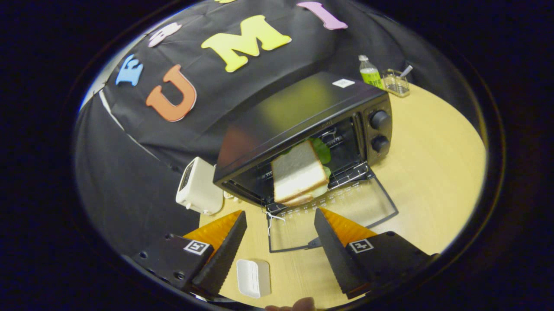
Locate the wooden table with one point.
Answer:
(433,172)

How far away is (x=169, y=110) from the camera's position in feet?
1.652

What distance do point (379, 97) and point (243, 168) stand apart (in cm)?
24.2

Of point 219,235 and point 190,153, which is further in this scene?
point 190,153

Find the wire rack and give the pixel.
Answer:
[346, 175]

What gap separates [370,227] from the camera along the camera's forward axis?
7.57 inches

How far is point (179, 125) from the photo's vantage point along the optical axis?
0.568 meters

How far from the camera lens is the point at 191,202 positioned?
376 millimetres

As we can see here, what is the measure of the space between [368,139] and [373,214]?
168mm

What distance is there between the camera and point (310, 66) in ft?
1.642

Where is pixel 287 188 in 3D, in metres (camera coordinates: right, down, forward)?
(0.012, 0.064, 0.238)

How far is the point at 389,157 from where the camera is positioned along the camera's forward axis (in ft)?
0.851

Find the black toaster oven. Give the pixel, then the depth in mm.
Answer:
(303, 112), 211 mm

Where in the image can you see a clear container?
[396,82]

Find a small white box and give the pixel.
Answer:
(254, 277)

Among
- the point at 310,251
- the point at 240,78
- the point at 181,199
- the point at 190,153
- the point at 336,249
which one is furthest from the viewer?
the point at 190,153

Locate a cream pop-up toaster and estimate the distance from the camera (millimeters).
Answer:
(197, 188), 391 millimeters

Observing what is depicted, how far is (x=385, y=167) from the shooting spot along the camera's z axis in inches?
9.95

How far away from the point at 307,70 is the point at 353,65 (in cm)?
28.2

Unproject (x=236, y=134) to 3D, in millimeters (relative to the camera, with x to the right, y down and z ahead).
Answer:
(-99, -58, 294)

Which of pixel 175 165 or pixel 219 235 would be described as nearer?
pixel 219 235

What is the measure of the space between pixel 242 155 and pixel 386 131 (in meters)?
0.257

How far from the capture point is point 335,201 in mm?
273
